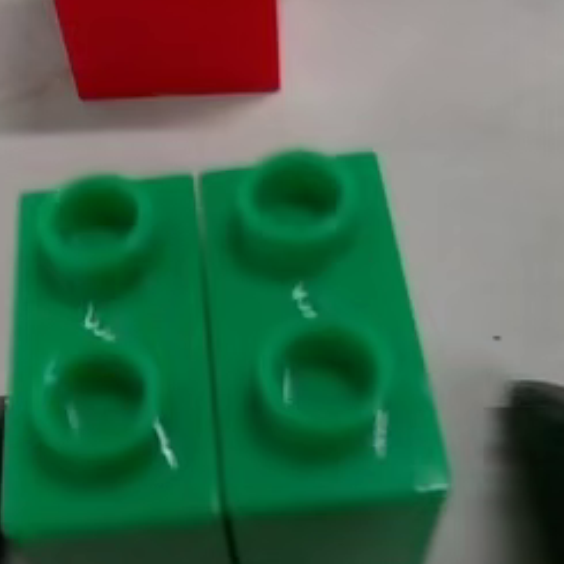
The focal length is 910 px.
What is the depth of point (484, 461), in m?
0.096
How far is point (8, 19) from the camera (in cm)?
14.3
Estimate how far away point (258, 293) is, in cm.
8.0
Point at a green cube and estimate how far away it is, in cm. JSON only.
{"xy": [334, 470], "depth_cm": 6.7}
